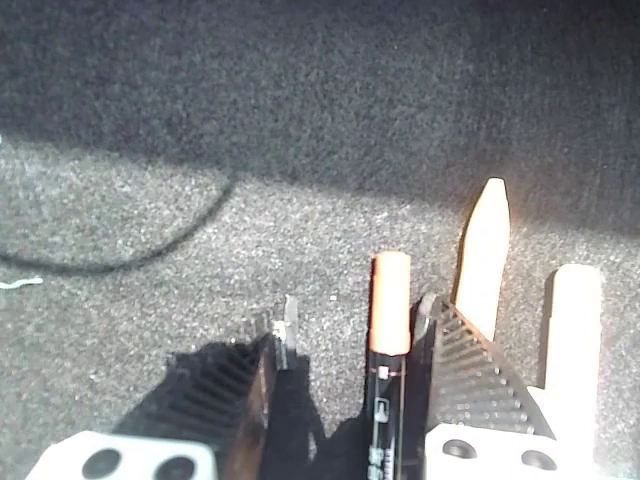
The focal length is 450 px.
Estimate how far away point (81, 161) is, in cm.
12.2
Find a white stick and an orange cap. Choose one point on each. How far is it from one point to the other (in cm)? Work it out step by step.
White stick: at (575, 329), depth ≈ 12.8 cm
Orange cap: at (390, 300), depth ≈ 11.6 cm
Offset in the image plane ≈ 5.5 cm
Depth offset = 12.8 - 11.6 = 1.2 cm
Distance = √(offset in the image plane² + depth offset²) = √(5.5² + 1.2²) = 5.6 cm
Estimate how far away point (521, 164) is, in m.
0.13
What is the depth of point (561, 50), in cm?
13.5
